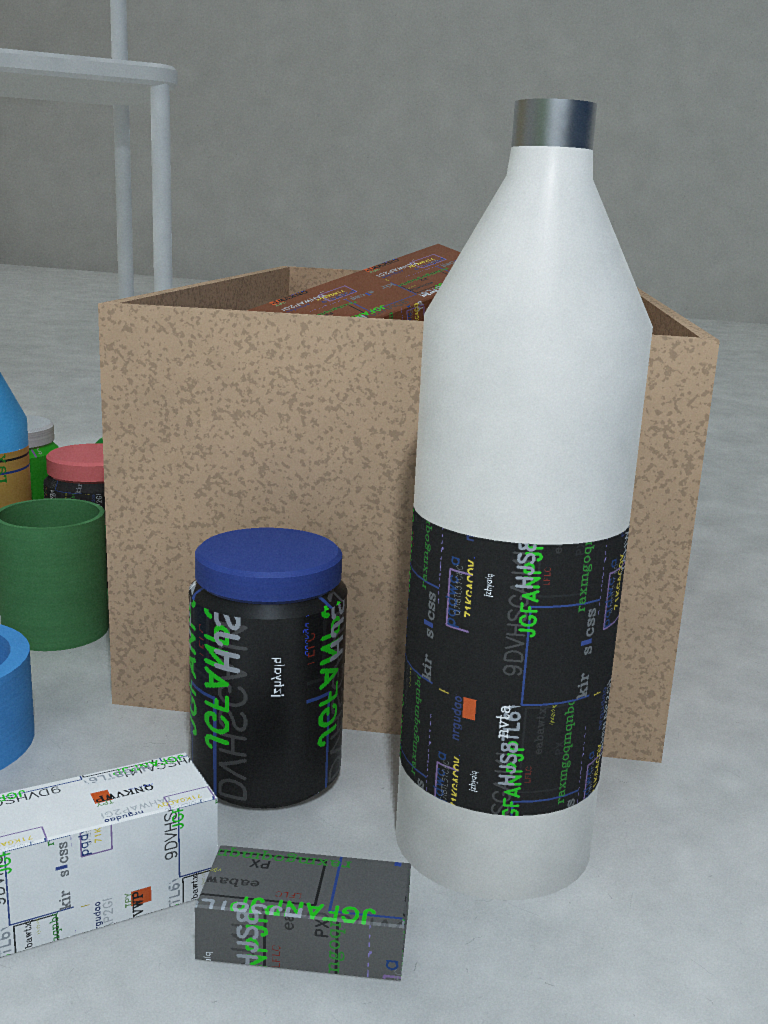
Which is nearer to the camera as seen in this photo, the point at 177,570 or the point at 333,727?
the point at 333,727

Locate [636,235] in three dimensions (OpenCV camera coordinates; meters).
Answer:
(0.759, -0.831, 3.049)

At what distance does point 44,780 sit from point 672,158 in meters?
2.91

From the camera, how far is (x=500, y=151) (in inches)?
123.70

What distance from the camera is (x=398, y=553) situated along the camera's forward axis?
1.701 feet

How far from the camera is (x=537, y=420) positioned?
0.36 meters

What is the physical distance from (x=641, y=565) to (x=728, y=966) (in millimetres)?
187

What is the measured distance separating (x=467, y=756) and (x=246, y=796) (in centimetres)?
11.9

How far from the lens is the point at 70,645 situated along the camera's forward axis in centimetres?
63.2

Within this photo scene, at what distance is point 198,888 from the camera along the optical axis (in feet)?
1.34

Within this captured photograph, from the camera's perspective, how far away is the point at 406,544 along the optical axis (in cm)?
51.6

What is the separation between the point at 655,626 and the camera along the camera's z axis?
0.51 m

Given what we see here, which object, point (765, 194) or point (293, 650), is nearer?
point (293, 650)

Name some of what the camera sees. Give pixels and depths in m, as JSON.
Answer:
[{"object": "mug", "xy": [54, 572], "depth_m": 0.614}, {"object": "bottle", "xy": [520, 525], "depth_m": 0.373}]

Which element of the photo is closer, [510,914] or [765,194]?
[510,914]

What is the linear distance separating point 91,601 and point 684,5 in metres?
2.85

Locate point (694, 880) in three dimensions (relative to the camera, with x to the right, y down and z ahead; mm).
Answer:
(134, 159, 437)

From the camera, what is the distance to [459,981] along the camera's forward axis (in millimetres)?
373
